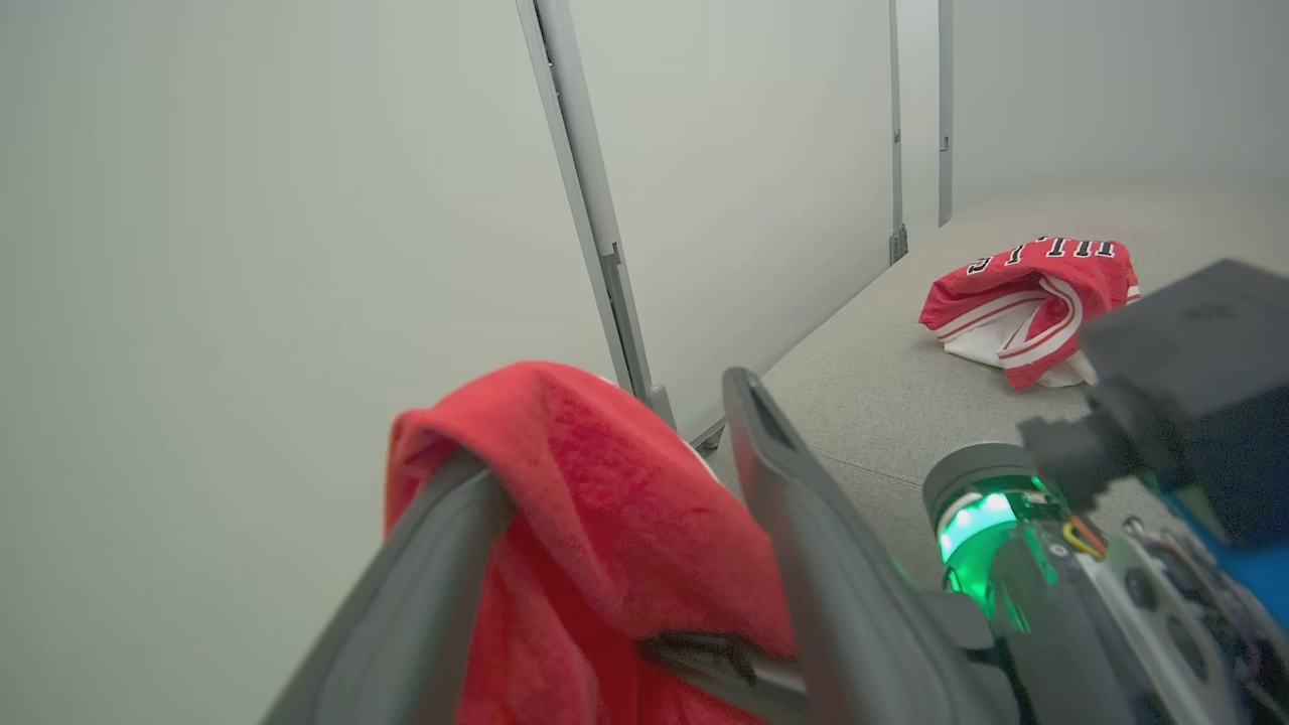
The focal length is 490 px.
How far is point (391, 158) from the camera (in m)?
0.513
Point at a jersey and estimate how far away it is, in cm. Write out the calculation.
Position in the image: (1028, 297)
Opposite edges: (1025, 243), (1035, 385)
Size in pixels = sqrt((1035 - 1025)^2 + (385 - 243)^2) = 142 px
Real size: about 12.7 cm
Depth = focal length * real size / size in pixels = 490 * 12.7 / 142 = 43.8 cm
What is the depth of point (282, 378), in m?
0.474
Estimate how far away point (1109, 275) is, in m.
0.377
